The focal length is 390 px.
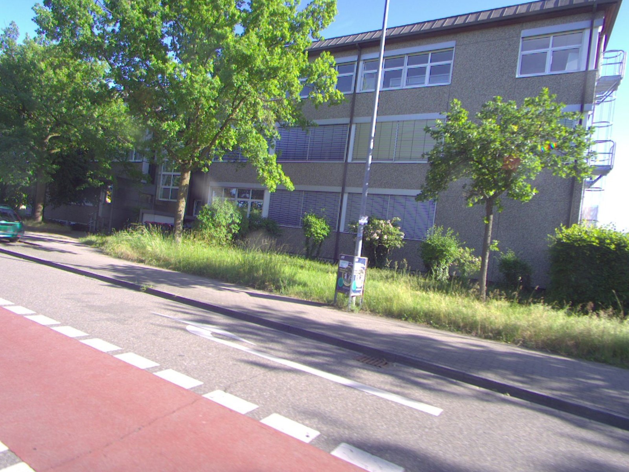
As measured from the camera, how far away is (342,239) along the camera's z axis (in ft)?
70.9

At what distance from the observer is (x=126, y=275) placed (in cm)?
1050

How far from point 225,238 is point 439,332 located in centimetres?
1320

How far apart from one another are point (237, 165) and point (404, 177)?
9.42 metres

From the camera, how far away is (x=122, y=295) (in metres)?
8.34

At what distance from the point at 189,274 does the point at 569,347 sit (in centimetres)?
1011

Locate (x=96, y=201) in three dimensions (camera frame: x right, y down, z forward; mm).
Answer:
(-16635, -2491, 29236)

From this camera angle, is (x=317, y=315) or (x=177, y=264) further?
(x=177, y=264)

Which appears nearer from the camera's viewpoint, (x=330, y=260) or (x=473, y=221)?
(x=473, y=221)

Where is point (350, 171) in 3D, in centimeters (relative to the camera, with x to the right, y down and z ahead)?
(200, -344, 2166)

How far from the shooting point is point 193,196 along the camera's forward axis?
2812cm

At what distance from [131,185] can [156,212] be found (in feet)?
15.5

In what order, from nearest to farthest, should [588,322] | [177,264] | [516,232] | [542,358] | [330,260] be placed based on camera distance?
[542,358] < [588,322] < [177,264] < [516,232] < [330,260]

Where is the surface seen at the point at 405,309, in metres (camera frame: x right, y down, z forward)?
(2.15, 1.66, 9.17)

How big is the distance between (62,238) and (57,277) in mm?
12695

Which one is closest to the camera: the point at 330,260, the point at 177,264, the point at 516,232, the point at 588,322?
the point at 588,322

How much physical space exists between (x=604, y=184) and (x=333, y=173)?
12685mm

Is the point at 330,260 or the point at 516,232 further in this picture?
the point at 330,260

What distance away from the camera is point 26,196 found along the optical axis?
28631 mm

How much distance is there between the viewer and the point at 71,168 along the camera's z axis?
27.4 m

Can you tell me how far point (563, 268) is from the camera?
11516 millimetres

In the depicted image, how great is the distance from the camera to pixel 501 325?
8.17 meters

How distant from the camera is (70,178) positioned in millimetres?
26714
